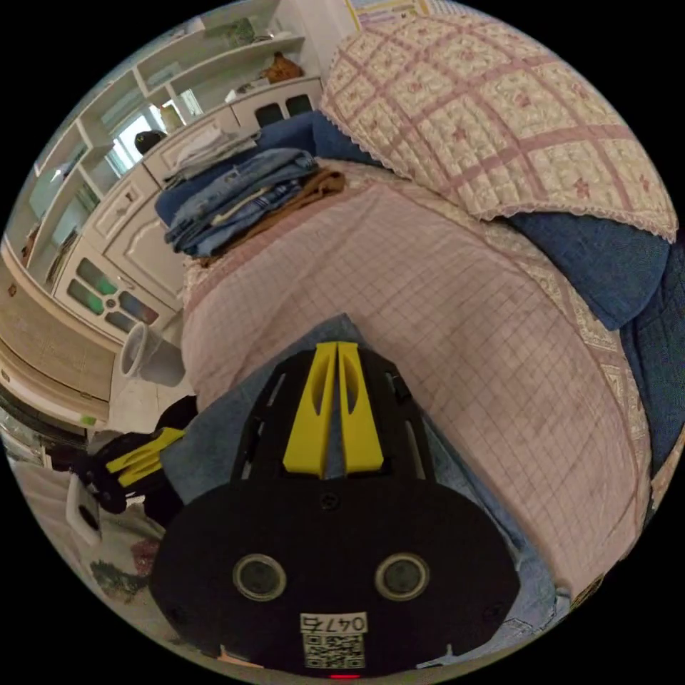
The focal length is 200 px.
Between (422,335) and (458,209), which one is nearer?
(422,335)

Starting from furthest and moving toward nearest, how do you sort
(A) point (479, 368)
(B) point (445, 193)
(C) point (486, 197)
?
1. (B) point (445, 193)
2. (C) point (486, 197)
3. (A) point (479, 368)

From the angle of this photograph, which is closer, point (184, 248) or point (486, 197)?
point (486, 197)

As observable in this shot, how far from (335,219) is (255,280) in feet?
0.652

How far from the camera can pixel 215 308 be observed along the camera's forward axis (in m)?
0.340

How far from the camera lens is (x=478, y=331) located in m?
0.220

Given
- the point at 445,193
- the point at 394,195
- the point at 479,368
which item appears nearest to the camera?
the point at 479,368

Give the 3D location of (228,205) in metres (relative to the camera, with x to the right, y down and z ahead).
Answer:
(-0.285, -0.351, 0.376)

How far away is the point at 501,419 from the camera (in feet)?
0.580

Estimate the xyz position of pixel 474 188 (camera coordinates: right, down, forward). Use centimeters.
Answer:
(24.1, -28.8, 24.8)

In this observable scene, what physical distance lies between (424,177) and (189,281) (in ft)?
2.137

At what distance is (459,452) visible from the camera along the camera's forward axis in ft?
0.584

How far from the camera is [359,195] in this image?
385mm

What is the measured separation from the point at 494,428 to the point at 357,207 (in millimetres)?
451

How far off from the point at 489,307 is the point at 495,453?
184 mm

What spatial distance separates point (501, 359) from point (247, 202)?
1.981 feet

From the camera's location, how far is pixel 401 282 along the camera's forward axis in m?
0.269

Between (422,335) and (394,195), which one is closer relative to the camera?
(422,335)

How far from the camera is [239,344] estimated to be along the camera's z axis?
0.288 m

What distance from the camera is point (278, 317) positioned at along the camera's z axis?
0.948 ft

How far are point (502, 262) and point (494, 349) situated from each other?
0.535ft

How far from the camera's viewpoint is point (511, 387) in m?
0.185

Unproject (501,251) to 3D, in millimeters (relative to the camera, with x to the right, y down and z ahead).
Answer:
(275, -164, 257)
